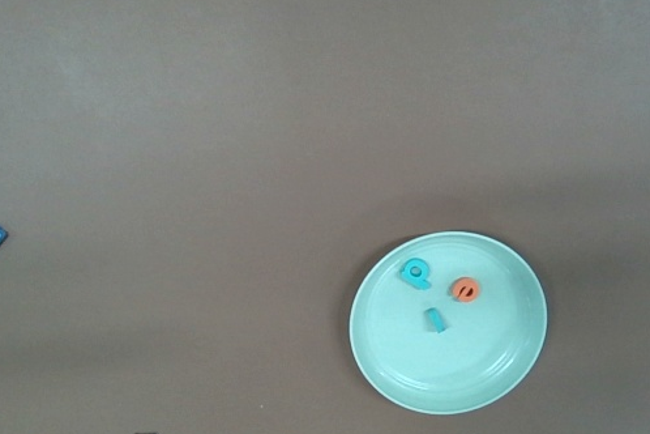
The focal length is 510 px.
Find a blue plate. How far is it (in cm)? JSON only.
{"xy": [441, 354], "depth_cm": 53.8}
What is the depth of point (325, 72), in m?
0.460
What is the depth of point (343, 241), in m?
0.506
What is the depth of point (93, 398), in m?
0.556
